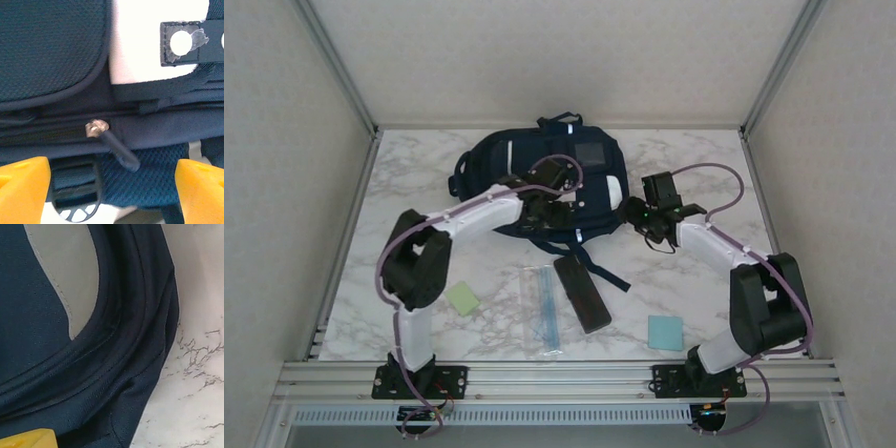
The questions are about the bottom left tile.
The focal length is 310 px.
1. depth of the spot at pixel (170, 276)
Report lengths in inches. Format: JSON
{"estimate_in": 6.1}
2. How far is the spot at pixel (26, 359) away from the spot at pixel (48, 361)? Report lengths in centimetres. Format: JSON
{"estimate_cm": 1.8}
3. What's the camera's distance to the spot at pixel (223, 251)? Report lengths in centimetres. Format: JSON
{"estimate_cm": 15.5}
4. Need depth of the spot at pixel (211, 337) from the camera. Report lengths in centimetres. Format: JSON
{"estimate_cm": 16.0}
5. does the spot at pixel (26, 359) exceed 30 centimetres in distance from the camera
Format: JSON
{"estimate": false}
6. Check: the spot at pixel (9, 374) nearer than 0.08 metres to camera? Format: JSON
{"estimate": false}
